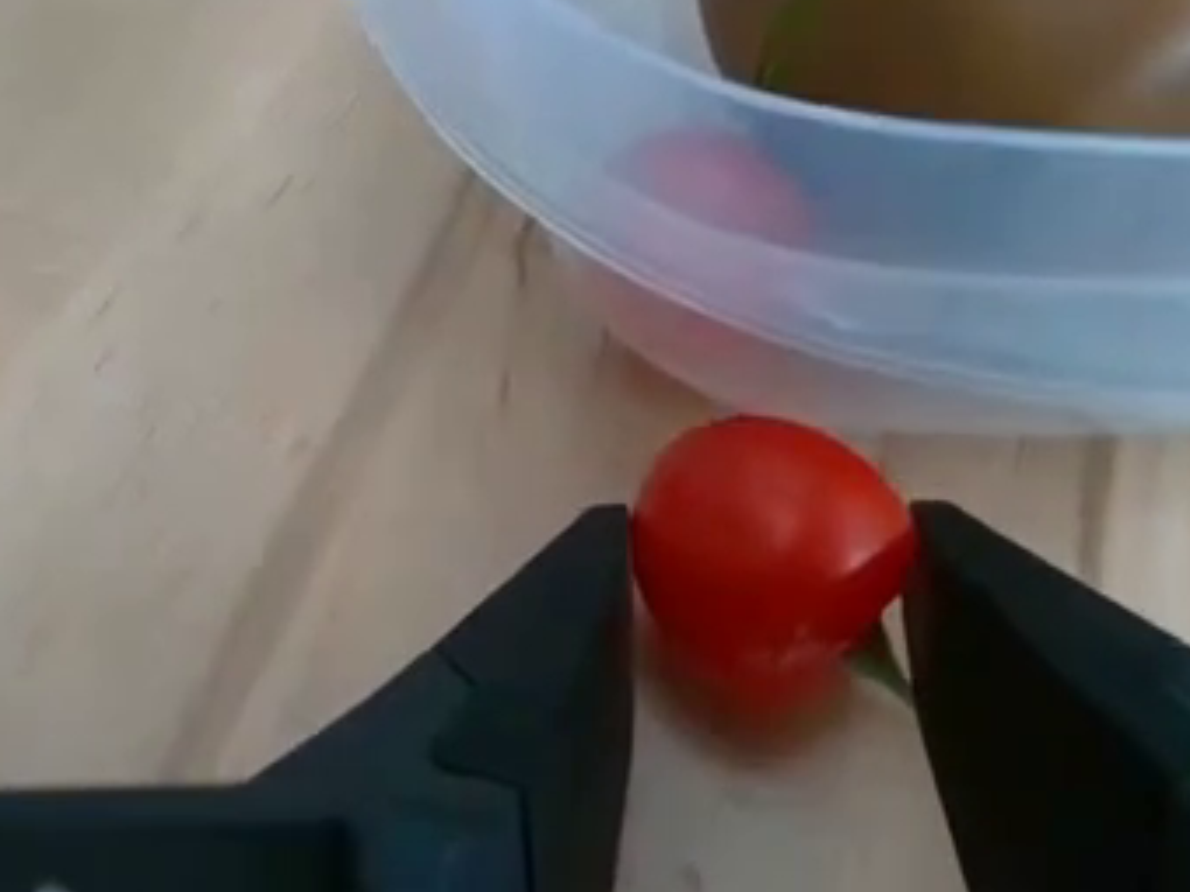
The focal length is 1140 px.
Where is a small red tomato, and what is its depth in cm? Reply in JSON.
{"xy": [761, 550], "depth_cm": 9.7}
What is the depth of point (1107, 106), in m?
0.10
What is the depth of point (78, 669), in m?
0.11
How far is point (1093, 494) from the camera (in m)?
0.12
